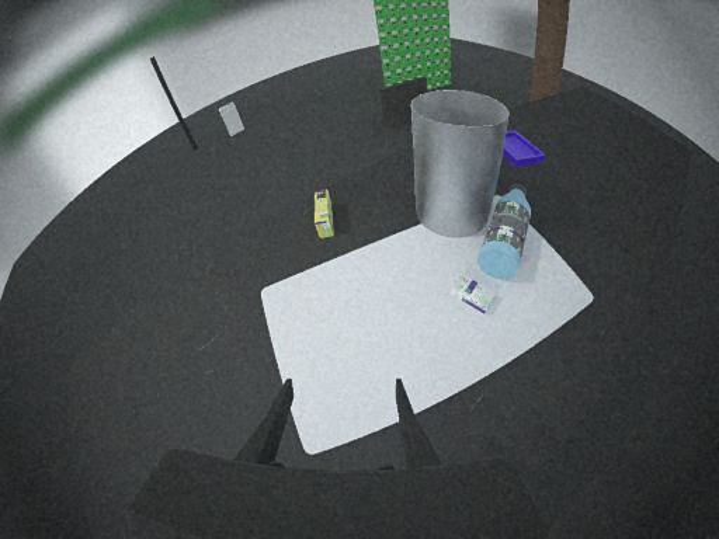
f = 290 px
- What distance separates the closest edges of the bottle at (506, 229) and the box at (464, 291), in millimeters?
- 24 mm
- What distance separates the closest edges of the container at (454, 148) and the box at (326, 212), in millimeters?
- 132 mm
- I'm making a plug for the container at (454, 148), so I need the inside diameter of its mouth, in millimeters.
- 118 mm
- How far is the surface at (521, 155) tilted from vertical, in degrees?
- 84 deg
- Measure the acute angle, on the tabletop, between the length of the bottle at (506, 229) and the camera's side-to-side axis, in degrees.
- 59 deg
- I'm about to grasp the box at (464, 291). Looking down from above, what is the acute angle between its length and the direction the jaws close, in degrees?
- 42 deg
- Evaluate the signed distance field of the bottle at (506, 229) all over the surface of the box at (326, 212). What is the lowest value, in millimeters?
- 215 mm
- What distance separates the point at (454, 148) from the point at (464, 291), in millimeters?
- 168 mm
